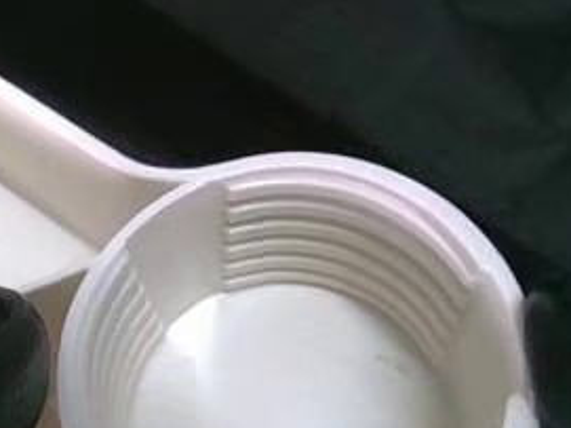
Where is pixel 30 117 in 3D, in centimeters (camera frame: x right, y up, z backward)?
(-3.7, 1.4, -12.0)

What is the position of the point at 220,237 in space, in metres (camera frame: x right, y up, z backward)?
(-0.009, -0.003, -0.111)

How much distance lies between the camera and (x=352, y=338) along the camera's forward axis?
4.60 inches

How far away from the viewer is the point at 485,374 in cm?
10.6

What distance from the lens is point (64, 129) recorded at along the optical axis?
0.118 metres

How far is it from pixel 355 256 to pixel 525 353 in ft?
0.079

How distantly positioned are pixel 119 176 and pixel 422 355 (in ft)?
0.156

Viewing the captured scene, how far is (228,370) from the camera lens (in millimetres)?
118

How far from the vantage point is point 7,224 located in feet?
0.412

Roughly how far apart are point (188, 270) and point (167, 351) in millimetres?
13

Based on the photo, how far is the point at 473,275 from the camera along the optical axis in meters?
0.099

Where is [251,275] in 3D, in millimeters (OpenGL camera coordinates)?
(-5, -9, -118)

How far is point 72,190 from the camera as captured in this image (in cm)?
12.1

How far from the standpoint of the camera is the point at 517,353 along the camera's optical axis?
4.06 inches

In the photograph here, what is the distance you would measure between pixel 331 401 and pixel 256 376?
0.036 ft

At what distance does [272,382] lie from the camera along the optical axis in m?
0.117
